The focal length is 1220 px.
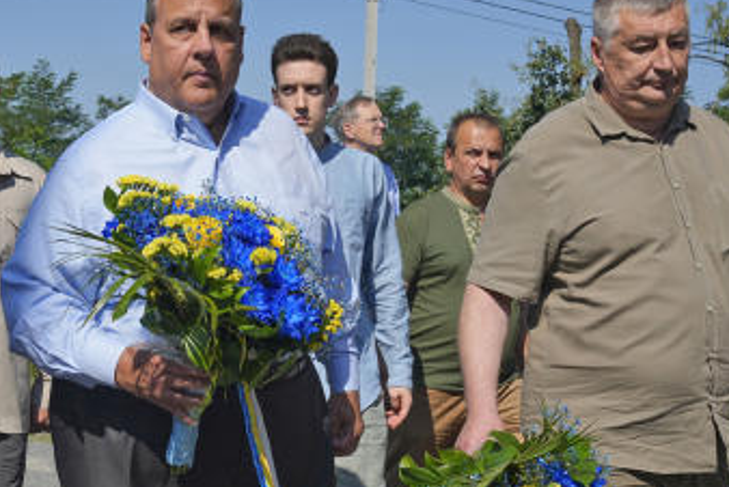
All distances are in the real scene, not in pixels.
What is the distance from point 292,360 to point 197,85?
787 mm

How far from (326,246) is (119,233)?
2.69ft

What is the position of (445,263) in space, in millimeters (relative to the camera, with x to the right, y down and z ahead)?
(389, 103, 6048)

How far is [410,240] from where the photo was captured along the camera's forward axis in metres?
6.18

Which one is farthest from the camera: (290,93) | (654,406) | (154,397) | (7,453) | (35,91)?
(35,91)

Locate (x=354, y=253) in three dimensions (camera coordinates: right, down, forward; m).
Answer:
(-0.04, 0.04, 5.05)

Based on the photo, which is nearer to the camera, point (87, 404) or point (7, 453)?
point (87, 404)

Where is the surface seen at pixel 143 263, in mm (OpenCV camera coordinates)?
(-495, 45, 2710)

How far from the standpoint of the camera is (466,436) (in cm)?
328

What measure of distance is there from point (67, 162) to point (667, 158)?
168 cm

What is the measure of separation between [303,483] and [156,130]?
1016 millimetres

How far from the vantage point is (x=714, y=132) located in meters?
3.76

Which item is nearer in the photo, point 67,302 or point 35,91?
point 67,302

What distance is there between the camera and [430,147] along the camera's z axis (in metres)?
57.5

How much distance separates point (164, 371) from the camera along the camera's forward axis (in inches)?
109

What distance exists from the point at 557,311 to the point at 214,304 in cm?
126

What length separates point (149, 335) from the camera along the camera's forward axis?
116 inches

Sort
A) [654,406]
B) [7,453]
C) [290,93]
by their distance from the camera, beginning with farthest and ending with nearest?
[290,93] → [7,453] → [654,406]

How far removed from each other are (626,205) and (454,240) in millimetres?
2600

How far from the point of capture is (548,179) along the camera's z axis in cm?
355

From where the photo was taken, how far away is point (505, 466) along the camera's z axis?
2868 millimetres

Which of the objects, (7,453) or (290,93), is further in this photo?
(290,93)

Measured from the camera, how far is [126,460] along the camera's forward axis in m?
2.95
